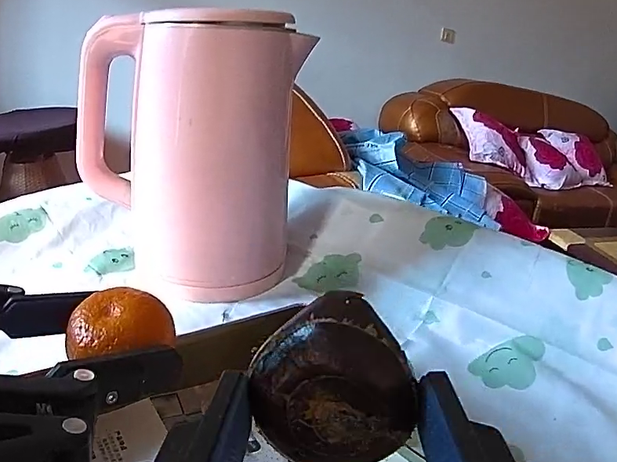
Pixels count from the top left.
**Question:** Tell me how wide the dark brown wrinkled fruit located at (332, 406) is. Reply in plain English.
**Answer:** I'd say 1.5in.

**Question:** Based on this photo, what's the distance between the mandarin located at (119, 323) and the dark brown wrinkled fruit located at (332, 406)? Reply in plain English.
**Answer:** Roughly 4.1in.

